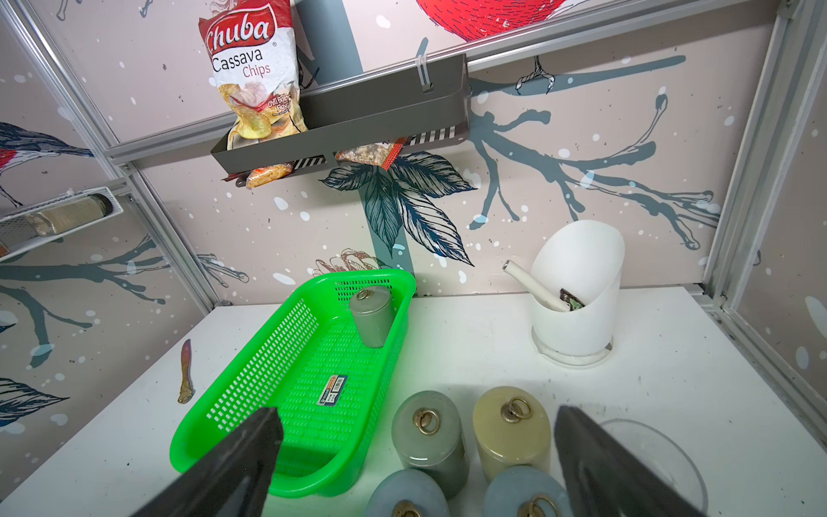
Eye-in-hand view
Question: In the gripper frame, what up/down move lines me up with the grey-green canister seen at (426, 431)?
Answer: 8in down

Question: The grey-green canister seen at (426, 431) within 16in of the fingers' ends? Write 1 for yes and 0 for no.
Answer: 1

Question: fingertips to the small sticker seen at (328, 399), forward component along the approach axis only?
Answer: About 11in

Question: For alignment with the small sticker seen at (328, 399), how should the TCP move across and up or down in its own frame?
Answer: 6in left, 13in down

